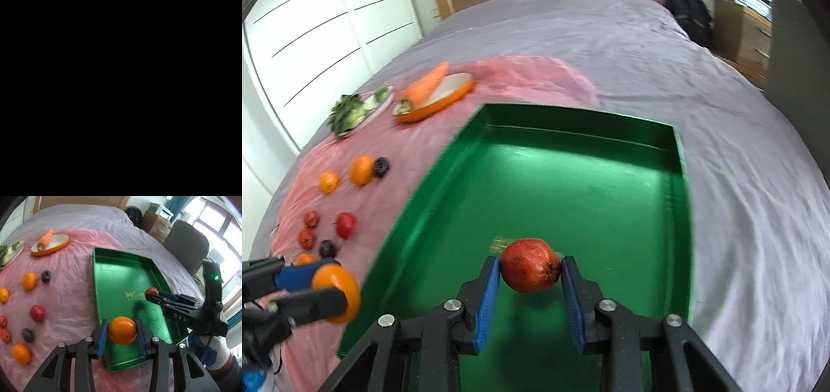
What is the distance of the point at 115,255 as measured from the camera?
286mm

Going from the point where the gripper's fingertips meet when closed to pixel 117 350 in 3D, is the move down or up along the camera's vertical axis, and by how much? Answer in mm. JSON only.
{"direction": "down", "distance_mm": 62}

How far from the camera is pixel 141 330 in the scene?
0.093 meters

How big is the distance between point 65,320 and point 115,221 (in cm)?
94.5

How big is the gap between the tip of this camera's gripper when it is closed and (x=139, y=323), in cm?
3.3

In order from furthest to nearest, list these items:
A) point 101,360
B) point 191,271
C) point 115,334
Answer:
point 191,271
point 101,360
point 115,334

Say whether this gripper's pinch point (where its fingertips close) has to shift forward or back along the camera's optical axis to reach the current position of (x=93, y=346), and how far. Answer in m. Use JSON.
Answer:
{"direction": "back", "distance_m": 0.059}

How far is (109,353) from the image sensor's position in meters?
0.143

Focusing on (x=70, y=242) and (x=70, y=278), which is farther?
(x=70, y=242)

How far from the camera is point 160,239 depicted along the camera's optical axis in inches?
55.95

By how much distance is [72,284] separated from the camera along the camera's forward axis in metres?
0.184

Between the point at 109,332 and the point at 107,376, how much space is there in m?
0.089

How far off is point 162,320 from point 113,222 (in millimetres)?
865

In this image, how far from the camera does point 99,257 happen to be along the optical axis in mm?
268

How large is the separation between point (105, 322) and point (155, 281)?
0.254 m

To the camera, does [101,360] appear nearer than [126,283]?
Yes

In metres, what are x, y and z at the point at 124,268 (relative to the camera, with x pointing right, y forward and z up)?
(0.009, 0.284, 0.094)

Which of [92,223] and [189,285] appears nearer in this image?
[189,285]

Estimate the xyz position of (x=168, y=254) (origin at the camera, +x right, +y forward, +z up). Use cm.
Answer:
(34.3, 55.8, 32.0)

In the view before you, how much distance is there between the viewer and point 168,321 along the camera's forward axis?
0.232 metres

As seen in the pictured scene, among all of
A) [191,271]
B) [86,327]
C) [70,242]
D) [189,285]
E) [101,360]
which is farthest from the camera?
[191,271]

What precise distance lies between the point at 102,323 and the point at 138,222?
5.711 ft

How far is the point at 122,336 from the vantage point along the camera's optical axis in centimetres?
10.3

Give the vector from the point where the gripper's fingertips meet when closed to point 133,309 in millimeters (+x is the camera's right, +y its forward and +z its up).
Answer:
(28, 83, 8)

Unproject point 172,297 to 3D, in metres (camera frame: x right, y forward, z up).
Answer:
(0.116, 0.189, 0.001)

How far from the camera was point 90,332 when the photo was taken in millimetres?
151

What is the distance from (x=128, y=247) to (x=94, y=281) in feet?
0.960
